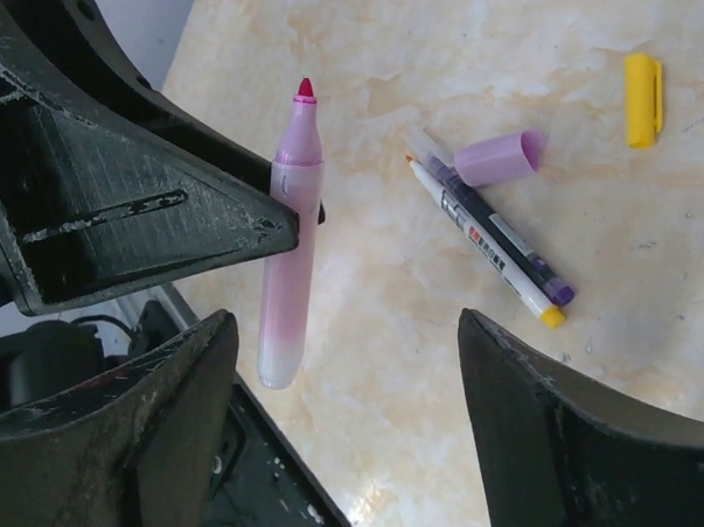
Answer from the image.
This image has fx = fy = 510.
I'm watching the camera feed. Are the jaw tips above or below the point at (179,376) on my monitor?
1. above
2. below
1

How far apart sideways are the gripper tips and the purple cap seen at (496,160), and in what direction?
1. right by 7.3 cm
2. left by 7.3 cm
1

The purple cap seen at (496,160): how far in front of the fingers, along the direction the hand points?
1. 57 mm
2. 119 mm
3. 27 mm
2

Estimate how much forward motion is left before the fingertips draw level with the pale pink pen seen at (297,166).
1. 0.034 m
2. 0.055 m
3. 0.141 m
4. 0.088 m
1

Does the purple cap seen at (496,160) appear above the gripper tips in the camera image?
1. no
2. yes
2

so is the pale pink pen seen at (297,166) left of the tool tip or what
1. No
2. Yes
2

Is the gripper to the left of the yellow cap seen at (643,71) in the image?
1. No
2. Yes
2

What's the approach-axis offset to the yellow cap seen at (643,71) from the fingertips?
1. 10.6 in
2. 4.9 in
2

